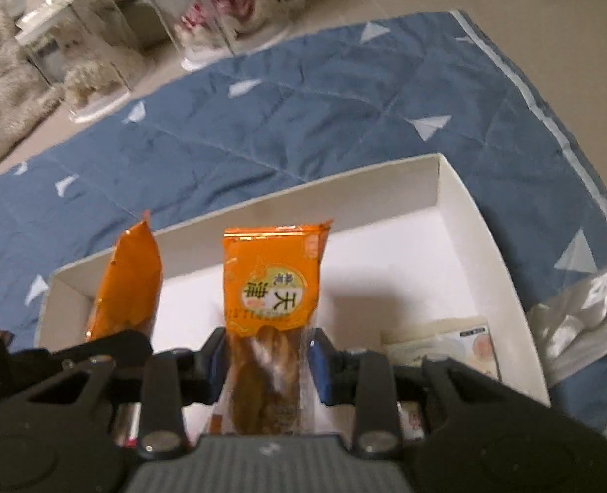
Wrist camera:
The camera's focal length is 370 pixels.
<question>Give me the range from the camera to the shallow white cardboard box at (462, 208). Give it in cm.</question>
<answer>About 21.5 cm</answer>
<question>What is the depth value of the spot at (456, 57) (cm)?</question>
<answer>About 34.9 cm</answer>
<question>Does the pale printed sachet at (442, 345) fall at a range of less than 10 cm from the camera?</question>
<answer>Nope</answer>
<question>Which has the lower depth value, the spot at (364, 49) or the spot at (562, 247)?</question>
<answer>The spot at (562, 247)</answer>
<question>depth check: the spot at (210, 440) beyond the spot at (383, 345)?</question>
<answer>Nope</answer>
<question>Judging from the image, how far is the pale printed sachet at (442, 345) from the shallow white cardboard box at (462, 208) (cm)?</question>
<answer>About 8.6 cm</answer>
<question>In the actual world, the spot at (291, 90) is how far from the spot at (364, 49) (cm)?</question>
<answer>About 11.1 cm</answer>
